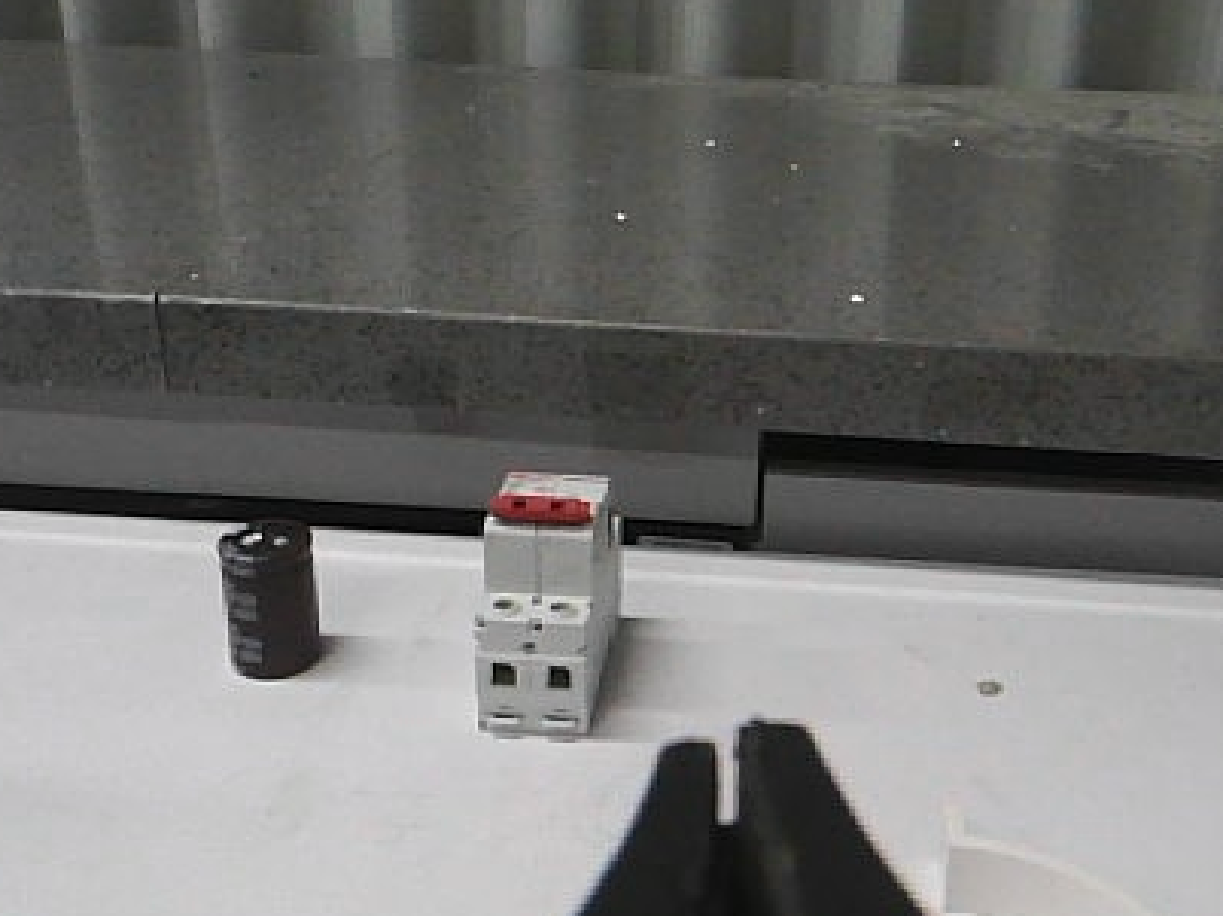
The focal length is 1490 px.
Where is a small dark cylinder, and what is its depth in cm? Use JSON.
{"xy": [269, 552], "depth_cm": 48.8}
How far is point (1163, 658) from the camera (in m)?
0.53
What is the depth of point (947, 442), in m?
0.59
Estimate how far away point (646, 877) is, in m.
0.09
